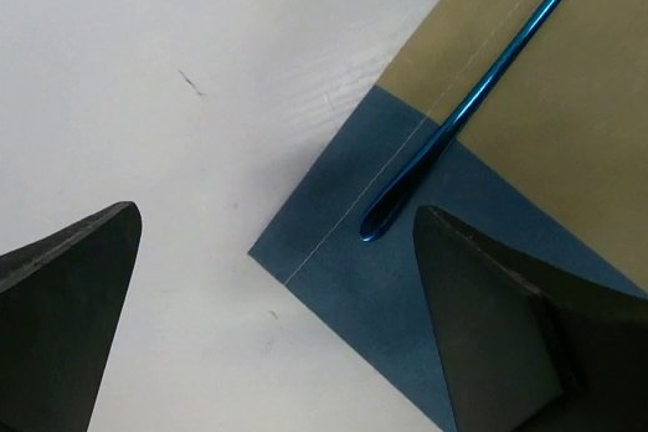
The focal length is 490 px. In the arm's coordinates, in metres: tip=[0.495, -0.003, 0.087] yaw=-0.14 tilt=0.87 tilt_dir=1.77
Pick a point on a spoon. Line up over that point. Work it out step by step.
Spoon: at (375, 222)
Spot straight below the gripper: (333, 190)
Gap right in the image ~ 0.019 m
Gap up in the image ~ -0.012 m
Image right, in the arm's axes = (cos(yaw), sin(yaw)) = (cos(-0.14), sin(-0.14)) = (0.990, -0.140)
Image up, in the arm's axes = (-sin(yaw), cos(yaw)) = (0.140, 0.990)
Move = gap right * image right + gap up * image up = 0.019 * (0.990, -0.140) + (-0.012) * (0.140, 0.990) = (0.017, -0.015) m
Target = tip + move = (0.495, -0.003) + (0.017, -0.015) = (0.512, -0.018) m
Length of the move = sqrt(0.017**2 + (-0.015)**2) = 0.023 m
Lined up to begin with (within 0.02 m)? 0.023 >= 0.02, so no
